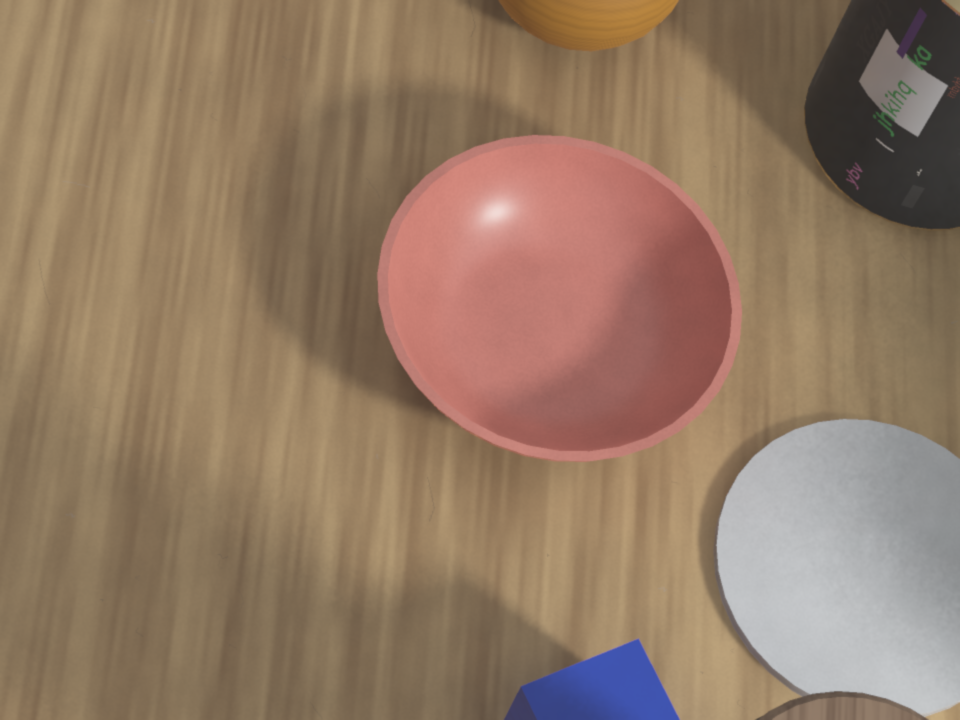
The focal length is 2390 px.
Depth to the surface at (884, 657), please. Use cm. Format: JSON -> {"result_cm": 67.8}
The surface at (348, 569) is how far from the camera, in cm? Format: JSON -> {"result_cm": 66.9}
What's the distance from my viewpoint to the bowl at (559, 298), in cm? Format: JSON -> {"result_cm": 71.4}
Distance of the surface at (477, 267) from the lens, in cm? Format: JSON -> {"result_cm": 71.5}
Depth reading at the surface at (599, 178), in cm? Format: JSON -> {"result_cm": 71.7}
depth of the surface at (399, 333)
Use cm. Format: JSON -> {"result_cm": 67.9}
